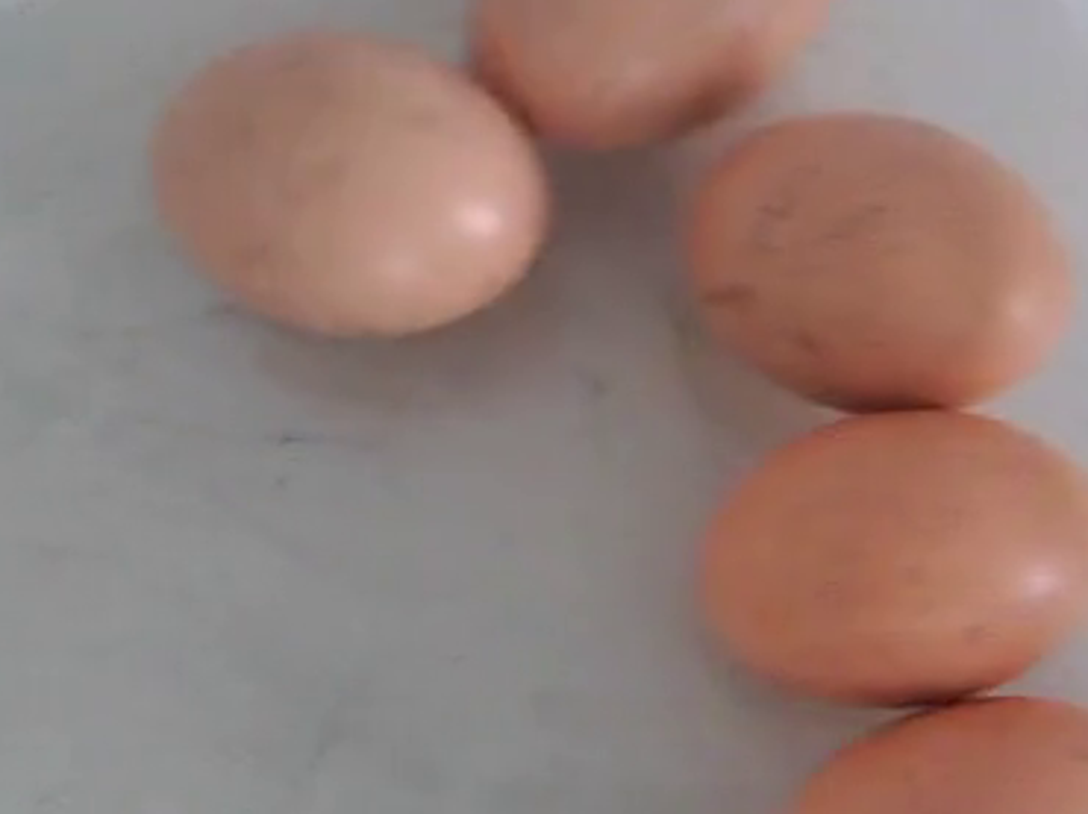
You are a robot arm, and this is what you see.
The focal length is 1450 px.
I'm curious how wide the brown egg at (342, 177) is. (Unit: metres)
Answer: 0.055 m
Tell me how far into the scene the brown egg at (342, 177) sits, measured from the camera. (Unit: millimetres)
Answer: 197 mm
